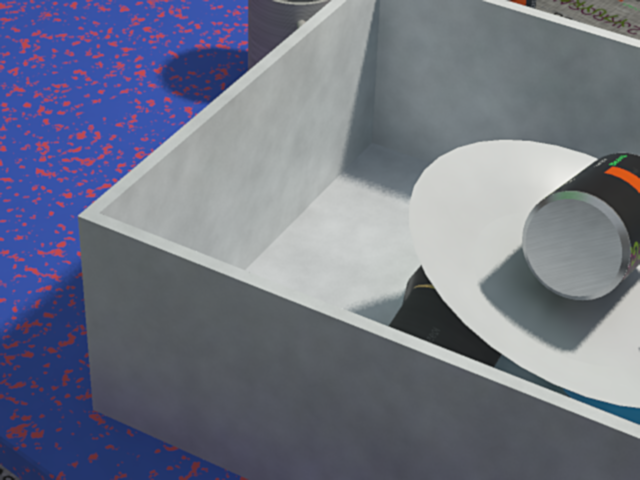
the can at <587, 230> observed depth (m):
1.06
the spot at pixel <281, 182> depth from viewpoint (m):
1.28
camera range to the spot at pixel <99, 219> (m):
1.05
